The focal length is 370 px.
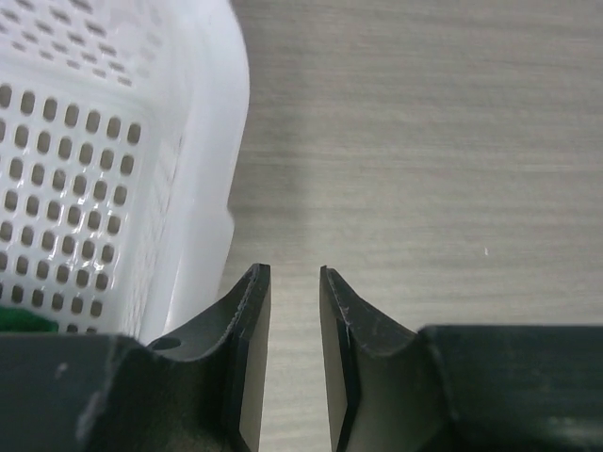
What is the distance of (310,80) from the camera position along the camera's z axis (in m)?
0.19

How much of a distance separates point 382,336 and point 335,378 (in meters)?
0.02

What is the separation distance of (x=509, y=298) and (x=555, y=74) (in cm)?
14.0

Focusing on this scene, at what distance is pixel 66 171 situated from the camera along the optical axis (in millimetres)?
168

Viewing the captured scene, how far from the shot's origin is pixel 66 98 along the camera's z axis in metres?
0.17

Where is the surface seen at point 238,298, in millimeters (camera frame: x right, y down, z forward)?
(-18, 20, 106)

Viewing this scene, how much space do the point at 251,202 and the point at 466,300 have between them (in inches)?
5.99

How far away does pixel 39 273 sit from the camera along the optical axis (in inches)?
7.24

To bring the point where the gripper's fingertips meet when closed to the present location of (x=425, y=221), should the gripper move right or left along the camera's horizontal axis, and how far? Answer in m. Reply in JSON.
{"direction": "right", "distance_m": 0.077}

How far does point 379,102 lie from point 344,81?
0.02 meters

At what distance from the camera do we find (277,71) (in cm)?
18.8

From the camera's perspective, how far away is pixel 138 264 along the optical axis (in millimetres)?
183

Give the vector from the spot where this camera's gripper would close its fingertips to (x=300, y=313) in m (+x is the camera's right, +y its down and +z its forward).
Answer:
(0.002, 0.033, 0.072)

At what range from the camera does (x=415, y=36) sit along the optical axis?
195mm

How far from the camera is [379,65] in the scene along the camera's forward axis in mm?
195

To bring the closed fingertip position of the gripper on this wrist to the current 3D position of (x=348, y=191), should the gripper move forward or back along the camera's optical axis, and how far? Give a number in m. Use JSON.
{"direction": "forward", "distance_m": 0.059}

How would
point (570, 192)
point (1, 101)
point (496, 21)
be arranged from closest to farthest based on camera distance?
point (1, 101)
point (496, 21)
point (570, 192)

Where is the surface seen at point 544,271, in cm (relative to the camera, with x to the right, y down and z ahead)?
(16.0, 2.9, 24.3)

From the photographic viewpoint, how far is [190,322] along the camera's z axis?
8.9cm

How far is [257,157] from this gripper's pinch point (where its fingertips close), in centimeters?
7.5

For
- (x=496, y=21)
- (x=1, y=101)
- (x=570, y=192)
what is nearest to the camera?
(x=1, y=101)

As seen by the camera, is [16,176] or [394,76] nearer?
[16,176]

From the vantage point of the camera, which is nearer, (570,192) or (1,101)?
(1,101)

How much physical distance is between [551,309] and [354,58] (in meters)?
0.21

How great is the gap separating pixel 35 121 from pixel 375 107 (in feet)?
0.54

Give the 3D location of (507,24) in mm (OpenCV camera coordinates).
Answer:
(113, -112, 201)

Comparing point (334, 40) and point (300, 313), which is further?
point (300, 313)
